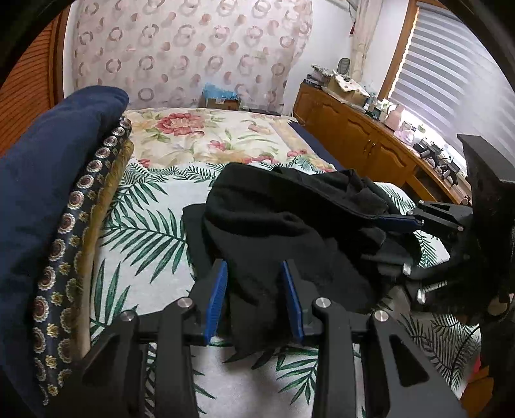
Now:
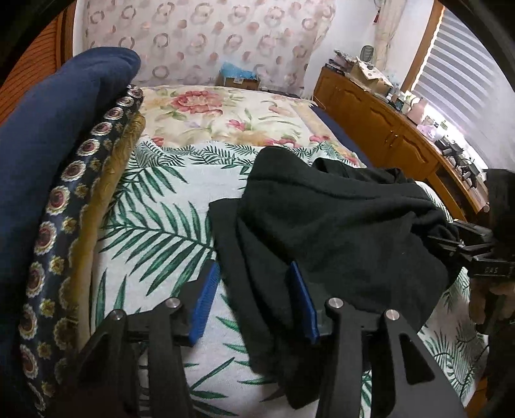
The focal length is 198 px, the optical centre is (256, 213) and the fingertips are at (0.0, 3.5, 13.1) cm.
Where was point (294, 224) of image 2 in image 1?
[256, 223]
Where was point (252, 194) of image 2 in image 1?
[216, 200]
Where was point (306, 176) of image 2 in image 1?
[262, 182]
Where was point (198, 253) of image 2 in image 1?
[174, 245]
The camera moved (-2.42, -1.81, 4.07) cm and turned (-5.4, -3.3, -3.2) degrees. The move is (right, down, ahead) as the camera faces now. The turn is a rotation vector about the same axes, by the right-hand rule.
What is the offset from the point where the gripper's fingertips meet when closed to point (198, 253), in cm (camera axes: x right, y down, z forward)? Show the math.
Match in image 1: (174, 245)
Lens distortion: small
Without the rotation = (174, 245) rotated by (5.4, 3.3, 3.2) degrees = (187, 221)
Shift in y = 221 - 253 = -32 px
Pixels from centre = 221 - 213 = 8 px
Depth = (focal length * move down - pixels from centre * move ahead) / shift = (198 * (-1.81) - 8 * 4.07) / (-32) = (-358.38 - 32.56) / (-32) = -390.94 / (-32) = 12.2 cm
Right of the camera: about -3.7 cm
Down from the camera: about 2.6 cm
From the fingertips = (right, down, depth) - fingertips = (-3.7, 2.6, 12.2) - (0.0, 3.5, 13.1) = (-3.7, -0.9, -0.9) cm
Would closing now pinch that exact spot? maybe
